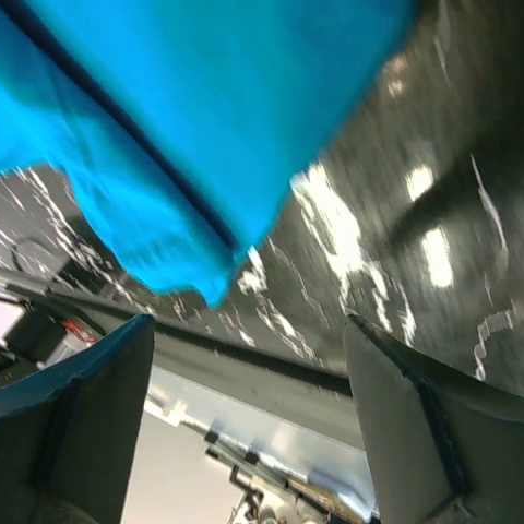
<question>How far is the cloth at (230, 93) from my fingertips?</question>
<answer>75 millimeters</answer>
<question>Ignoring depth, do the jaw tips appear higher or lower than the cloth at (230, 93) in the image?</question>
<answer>lower</answer>
